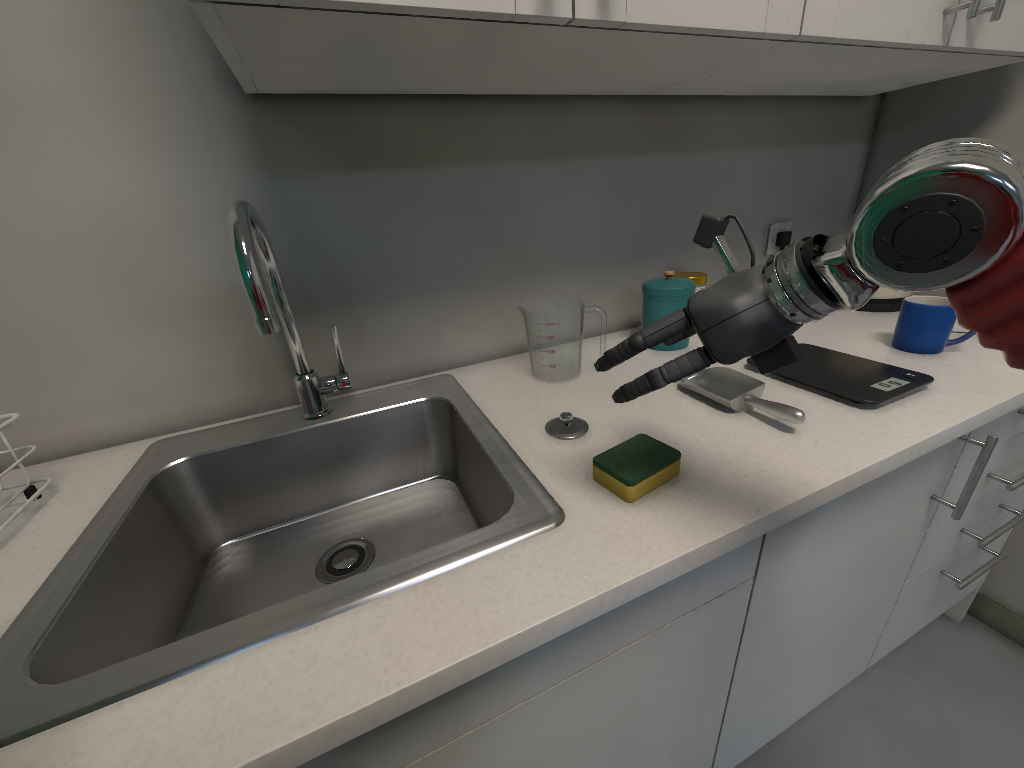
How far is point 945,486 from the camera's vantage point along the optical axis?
744 mm

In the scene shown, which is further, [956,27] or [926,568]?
[926,568]

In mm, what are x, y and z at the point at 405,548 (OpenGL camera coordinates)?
(-174, -268, -661)

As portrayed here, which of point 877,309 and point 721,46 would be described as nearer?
point 721,46

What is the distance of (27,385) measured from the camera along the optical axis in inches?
24.94

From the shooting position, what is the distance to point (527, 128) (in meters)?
0.794

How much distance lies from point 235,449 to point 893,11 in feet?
4.130

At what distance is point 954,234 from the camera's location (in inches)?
8.43

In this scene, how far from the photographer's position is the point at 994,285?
220 millimetres

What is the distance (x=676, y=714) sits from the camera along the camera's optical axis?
2.042 ft

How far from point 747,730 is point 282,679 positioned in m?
0.894

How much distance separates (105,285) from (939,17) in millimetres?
1417

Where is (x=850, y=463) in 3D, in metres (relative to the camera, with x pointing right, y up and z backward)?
(0.419, -0.098, -0.502)

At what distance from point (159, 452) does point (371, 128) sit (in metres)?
0.647

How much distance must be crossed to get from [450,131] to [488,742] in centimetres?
91.2

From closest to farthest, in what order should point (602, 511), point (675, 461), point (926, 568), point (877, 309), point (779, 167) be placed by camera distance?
point (602, 511), point (675, 461), point (926, 568), point (877, 309), point (779, 167)

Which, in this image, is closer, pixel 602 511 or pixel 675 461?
pixel 602 511

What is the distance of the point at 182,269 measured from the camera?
659mm

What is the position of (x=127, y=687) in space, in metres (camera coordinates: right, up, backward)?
(-0.305, -0.241, -0.322)

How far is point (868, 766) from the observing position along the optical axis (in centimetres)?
92.6

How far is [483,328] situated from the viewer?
90.3 centimetres

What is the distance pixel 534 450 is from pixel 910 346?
2.531 feet

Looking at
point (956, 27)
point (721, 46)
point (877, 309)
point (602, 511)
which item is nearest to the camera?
point (602, 511)
